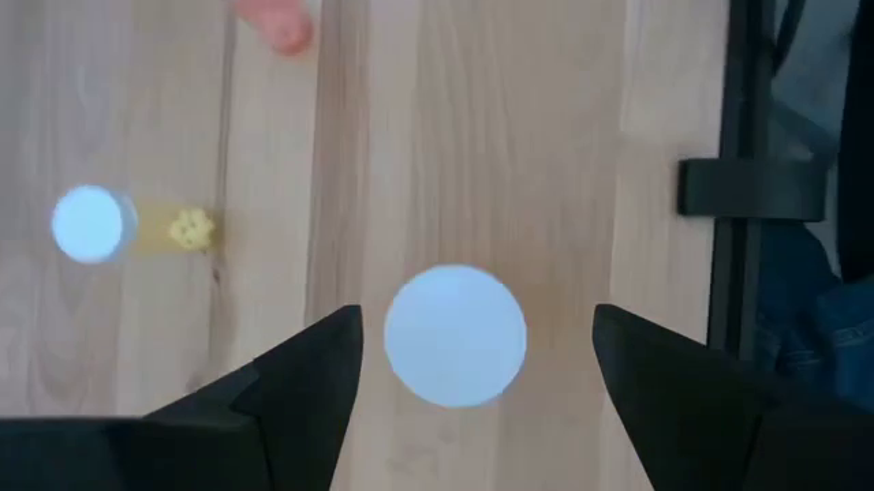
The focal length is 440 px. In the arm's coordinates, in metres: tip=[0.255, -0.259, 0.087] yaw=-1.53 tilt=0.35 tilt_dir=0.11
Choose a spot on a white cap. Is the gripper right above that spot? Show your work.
White cap: pixel (454, 319)
Where the gripper would land: (475, 311)
Error right in the picture ≈ -0.007 m
Error up in the picture ≈ -0.004 m
Picture right, in the arm's axes = (cos(yaw), sin(yaw)) = (cos(-1.53), sin(-1.53)) = (0.041, -0.999)
Picture up, in the arm's axes = (-sin(yaw), cos(yaw)) = (0.999, 0.041)
Move = error right · picture right + error up · picture up = -0.007 · (0.041, -0.999) + (-0.004) · (0.999, 0.041) = (-0.004, 0.007) m
New position = tip + move = (0.255, -0.259) + (-0.004, 0.007) = (0.251, -0.252) m
Length of the move = √((-0.004)² + 0.007²) = 0.008 m
Lined up (within 0.02 m)? 0.008 < 0.02, so yes
